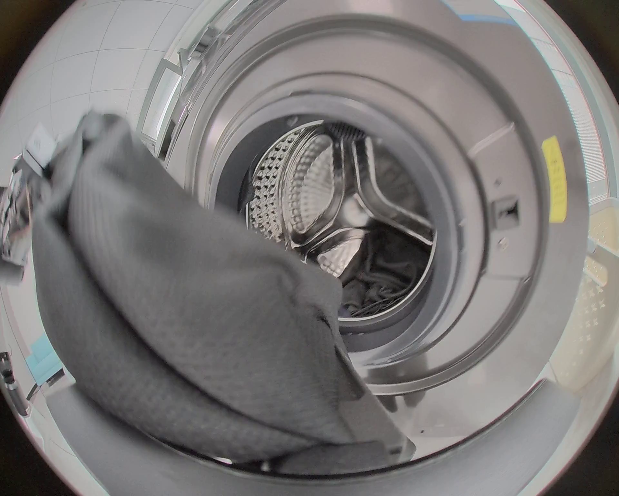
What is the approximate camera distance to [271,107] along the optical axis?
0.125 meters

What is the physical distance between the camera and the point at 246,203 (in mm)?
271

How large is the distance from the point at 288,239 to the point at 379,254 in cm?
34.7

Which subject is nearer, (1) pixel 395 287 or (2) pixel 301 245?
(1) pixel 395 287

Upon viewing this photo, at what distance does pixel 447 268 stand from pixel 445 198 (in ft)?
0.171

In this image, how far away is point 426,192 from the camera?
97 millimetres

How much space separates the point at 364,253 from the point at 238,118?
27.8 centimetres

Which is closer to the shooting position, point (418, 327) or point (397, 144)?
point (397, 144)

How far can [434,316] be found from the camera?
0.396 feet

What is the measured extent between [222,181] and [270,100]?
122 millimetres

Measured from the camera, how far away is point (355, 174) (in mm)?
375

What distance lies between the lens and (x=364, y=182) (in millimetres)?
372

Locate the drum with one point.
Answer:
[309,188]

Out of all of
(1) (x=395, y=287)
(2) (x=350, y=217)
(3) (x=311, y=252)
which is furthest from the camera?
(3) (x=311, y=252)

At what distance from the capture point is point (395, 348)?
15.4cm

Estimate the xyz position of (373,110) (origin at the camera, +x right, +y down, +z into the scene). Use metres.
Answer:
(0.044, -0.097, 0.093)

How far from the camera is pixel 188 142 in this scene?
204 mm

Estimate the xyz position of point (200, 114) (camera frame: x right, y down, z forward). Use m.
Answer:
(-0.155, -0.188, 0.170)
